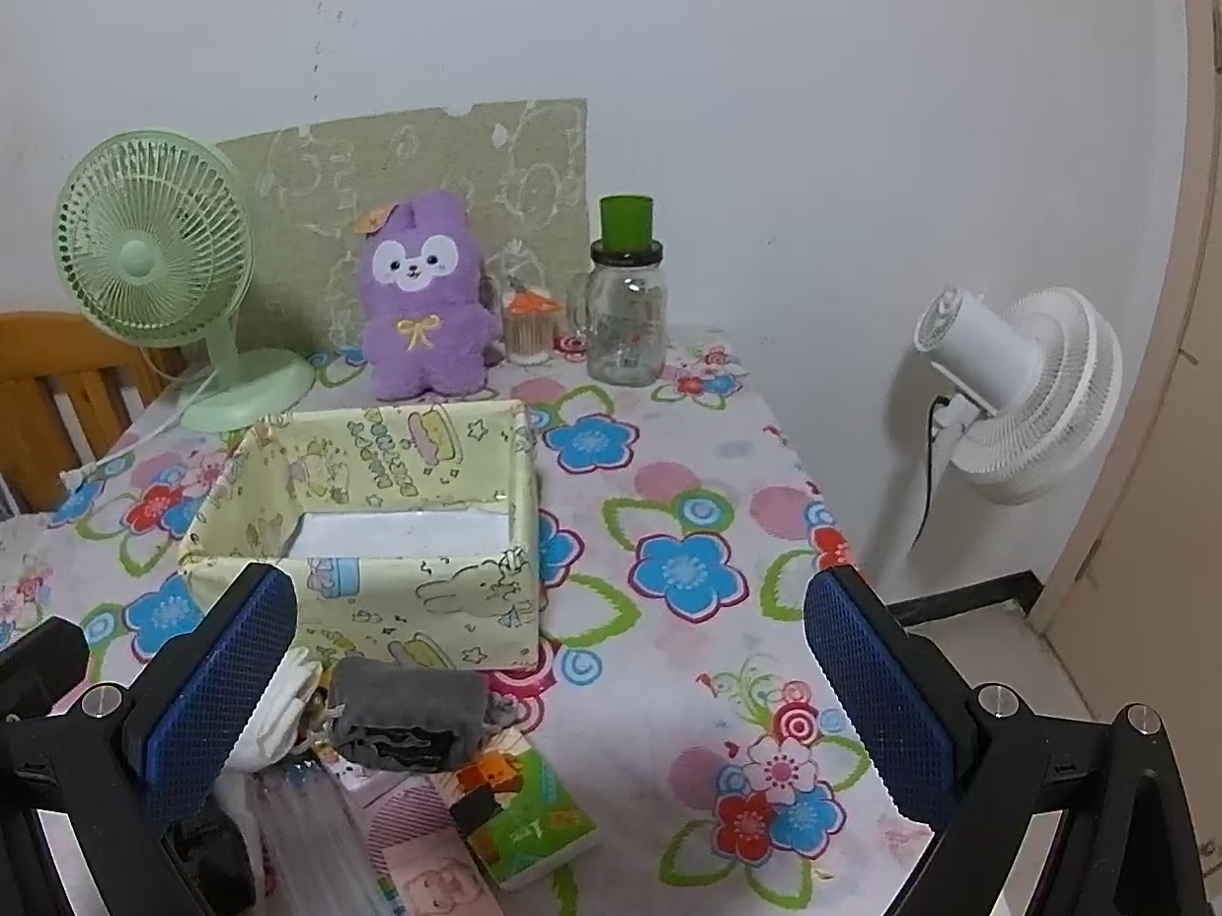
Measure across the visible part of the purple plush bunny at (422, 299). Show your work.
Real size ≈ 12.5 cm
Endpoints: (364, 312), (482, 286)
Size in pixels = √((482 − 364)² + (312 − 286)²) = 121 px
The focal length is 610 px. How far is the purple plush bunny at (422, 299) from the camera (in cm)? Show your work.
Depth = focal length × real size ÷ size in pixels = 610 × 12.5 ÷ 121 = 63.0 cm
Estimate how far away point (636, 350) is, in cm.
59.7
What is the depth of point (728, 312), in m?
0.73
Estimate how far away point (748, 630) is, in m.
0.34
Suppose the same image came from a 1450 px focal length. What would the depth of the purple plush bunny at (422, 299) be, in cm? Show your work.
Depth = focal length × real size ÷ size in pixels = 1450 × 12.5 ÷ 121 = 149.8 cm
